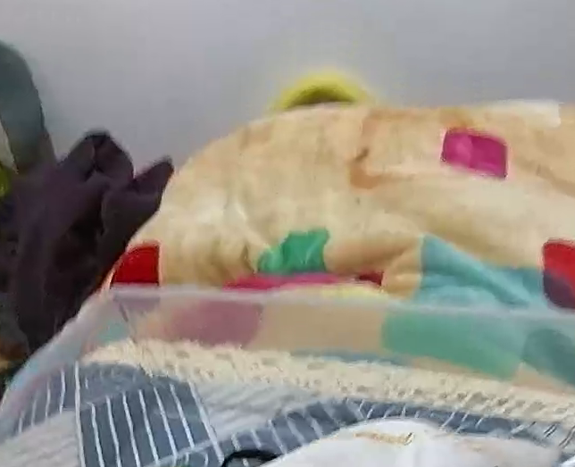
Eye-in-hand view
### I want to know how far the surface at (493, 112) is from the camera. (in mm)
I'd say 745 millimetres.

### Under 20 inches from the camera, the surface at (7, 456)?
Yes.

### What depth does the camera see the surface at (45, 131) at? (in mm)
It's 1717 millimetres away.

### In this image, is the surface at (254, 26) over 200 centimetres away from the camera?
No.

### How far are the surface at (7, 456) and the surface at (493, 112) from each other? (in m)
That's roughly 0.720 metres.

